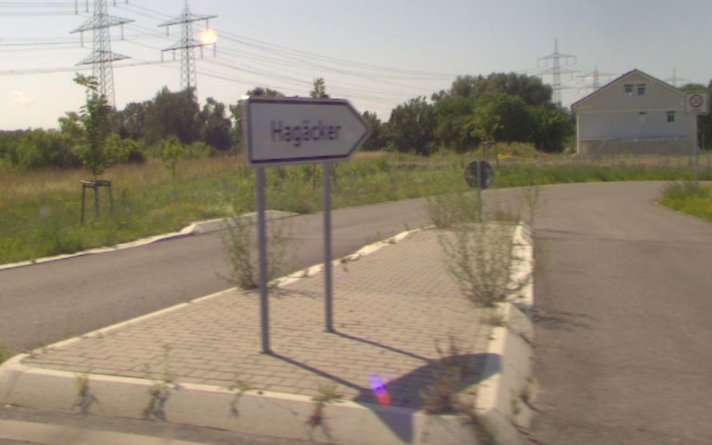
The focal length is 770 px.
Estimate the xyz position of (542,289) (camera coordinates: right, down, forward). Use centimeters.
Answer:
(201, 69, 875)

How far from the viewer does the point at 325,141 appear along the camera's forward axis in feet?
18.4

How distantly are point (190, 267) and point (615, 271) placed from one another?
5.51 metres

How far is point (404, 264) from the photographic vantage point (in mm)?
10368

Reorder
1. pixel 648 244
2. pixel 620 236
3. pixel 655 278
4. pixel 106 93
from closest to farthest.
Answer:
pixel 655 278
pixel 648 244
pixel 620 236
pixel 106 93

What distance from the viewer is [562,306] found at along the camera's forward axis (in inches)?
309

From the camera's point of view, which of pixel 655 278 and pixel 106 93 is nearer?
pixel 655 278

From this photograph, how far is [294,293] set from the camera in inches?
294

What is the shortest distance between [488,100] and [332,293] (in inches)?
1370

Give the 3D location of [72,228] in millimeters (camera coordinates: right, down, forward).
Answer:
(-4939, 117, 13027)

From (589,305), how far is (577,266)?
2776mm

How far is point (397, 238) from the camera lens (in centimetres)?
1313

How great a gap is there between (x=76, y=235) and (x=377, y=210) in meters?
10.0

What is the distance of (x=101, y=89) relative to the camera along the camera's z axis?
19379mm

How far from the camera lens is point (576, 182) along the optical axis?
37.4 metres

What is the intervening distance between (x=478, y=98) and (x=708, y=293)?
32996 millimetres

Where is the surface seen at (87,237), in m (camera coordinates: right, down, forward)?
(-4.36, 0.24, 12.14)

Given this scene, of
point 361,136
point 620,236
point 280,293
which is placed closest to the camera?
point 361,136

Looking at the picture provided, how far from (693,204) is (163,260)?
15084 millimetres

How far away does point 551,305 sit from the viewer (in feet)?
25.8

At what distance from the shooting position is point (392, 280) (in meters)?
9.02

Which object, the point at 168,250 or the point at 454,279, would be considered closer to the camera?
the point at 454,279
